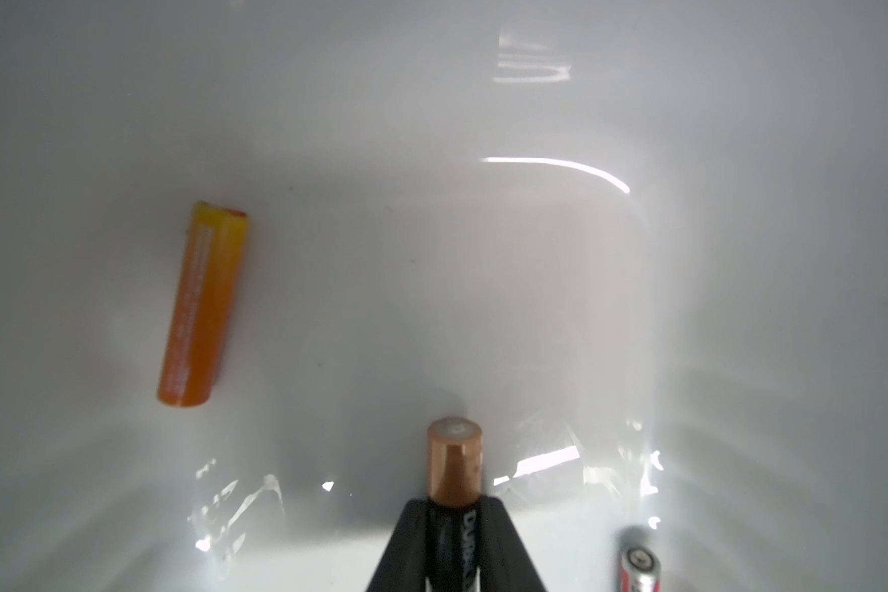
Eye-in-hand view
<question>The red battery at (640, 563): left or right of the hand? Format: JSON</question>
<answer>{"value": "right"}</answer>
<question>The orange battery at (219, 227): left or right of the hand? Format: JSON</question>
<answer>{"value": "left"}</answer>
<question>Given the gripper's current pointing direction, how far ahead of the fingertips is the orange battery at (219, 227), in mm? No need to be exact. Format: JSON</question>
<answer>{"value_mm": 8}</answer>
